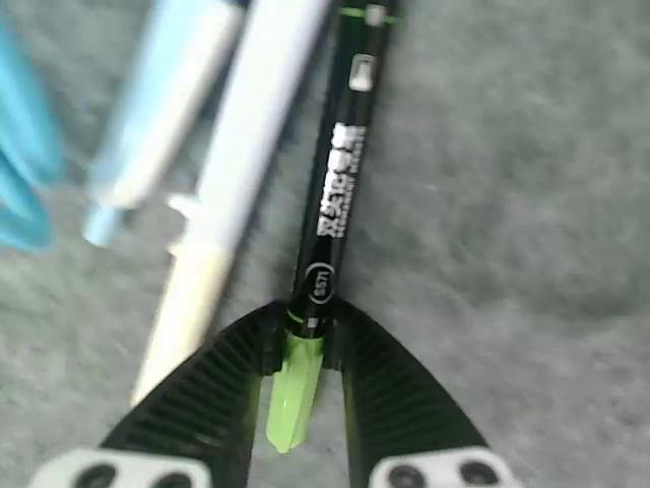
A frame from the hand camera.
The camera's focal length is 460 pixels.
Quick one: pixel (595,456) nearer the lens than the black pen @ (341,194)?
No.
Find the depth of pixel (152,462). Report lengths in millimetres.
73 mm.
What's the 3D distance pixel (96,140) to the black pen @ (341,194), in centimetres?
5.5 cm.
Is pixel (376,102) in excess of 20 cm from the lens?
No.
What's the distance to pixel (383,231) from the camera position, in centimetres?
10.9 cm.
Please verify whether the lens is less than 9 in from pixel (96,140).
Yes.
